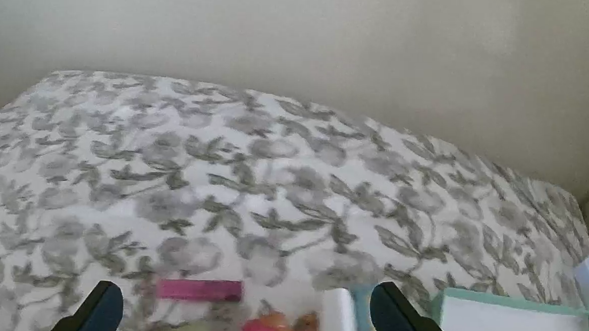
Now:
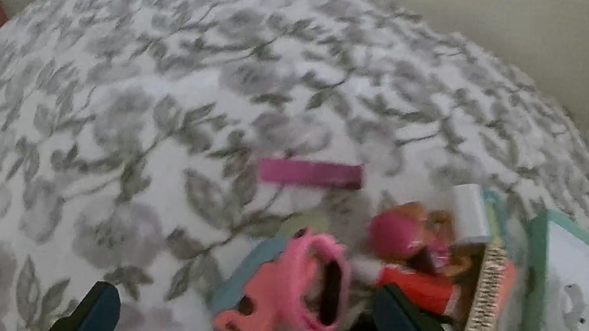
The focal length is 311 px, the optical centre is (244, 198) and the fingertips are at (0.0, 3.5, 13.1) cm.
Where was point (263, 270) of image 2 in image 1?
out of view
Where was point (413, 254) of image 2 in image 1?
out of view
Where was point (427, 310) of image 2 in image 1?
out of view
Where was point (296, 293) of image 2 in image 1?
out of view
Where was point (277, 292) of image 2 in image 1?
out of view
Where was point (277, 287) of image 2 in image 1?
out of view
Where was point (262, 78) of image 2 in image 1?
[169, 206]
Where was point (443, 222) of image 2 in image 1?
[310, 325]
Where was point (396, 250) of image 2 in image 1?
out of view
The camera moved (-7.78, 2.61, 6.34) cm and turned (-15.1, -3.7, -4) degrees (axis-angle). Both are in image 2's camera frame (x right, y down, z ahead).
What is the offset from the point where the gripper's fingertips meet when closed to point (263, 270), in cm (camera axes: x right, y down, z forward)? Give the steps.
Match in image 1: out of view, so can't triangulate
Depth by eye ≈ 18.4 cm
Right of the camera = (x - centre x) × depth / focal length = (263 - 244) × 18.4 / 311 = 1.1 cm
Down from the camera = (y - centre y) × depth / focal length = (270 - 198) × 18.4 / 311 = 4.3 cm
Offset = (right, down, depth) - fingertips = (1.1, 4.3, 18.4) - (0.0, 3.5, 13.1) = (1.1, 0.8, 5.3) cm
Between the fingers? no
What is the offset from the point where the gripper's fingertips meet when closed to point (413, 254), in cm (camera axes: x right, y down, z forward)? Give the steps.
Match in image 1: out of view, so can't triangulate
Depth by eye ≈ 18.0 cm
Right of the camera ≈ 11.0 cm
Down from the camera ≈ 3.7 cm
Offset = (right, down, depth) - fingertips = (11.0, 3.7, 18.0) - (0.0, 3.5, 13.1) = (11.0, 0.2, 4.9) cm
Between the fingers? no
